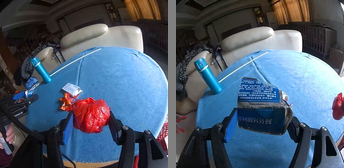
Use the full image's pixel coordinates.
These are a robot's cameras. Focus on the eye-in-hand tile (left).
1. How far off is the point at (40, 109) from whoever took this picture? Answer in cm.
36.1
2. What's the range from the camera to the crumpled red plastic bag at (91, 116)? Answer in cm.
9.2
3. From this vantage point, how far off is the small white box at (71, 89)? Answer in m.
0.345
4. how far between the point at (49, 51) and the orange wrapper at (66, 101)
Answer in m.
0.857
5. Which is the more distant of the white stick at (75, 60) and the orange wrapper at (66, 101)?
white stick
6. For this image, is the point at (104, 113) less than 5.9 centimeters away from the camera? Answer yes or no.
no
